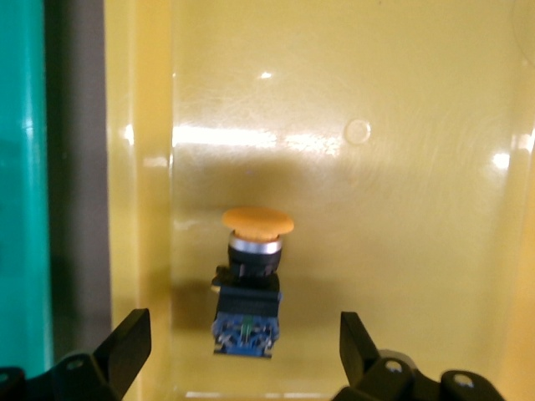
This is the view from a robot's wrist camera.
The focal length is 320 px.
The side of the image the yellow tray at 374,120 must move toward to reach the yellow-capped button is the left.
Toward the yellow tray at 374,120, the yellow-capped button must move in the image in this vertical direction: up.
